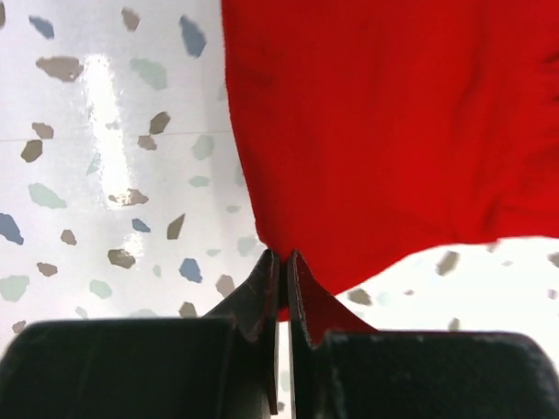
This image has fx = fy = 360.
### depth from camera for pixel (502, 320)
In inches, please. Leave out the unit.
11.6

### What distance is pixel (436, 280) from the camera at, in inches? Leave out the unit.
10.6

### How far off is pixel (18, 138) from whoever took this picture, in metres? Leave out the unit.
0.189

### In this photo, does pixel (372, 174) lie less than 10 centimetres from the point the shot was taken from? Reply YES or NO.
NO

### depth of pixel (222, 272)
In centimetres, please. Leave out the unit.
23.5

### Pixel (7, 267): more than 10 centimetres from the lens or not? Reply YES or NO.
YES

